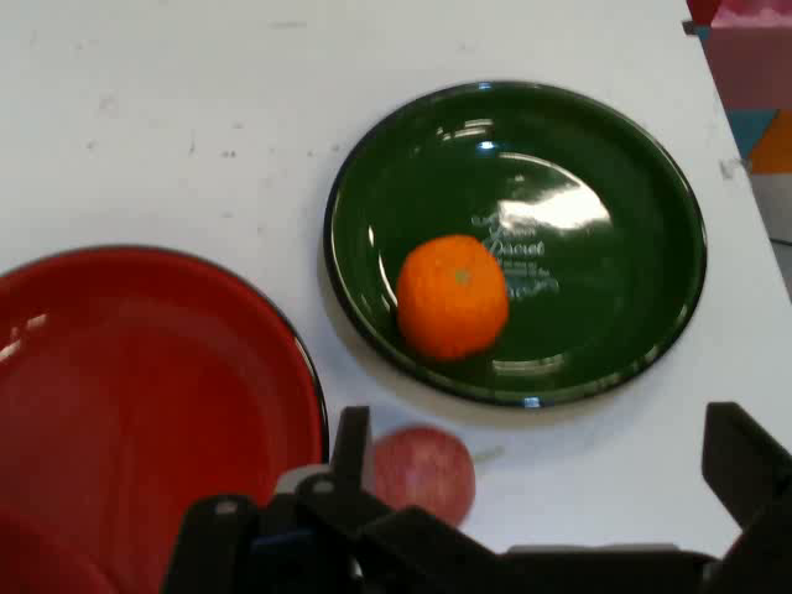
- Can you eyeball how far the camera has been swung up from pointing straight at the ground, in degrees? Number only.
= 28
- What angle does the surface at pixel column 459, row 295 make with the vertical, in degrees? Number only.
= 79
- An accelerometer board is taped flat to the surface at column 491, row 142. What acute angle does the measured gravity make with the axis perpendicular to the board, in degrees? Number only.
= 21
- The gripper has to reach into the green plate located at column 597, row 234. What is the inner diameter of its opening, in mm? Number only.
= 215
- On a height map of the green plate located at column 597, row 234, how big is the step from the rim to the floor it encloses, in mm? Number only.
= 29
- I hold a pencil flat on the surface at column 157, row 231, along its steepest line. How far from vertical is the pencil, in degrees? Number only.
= 90
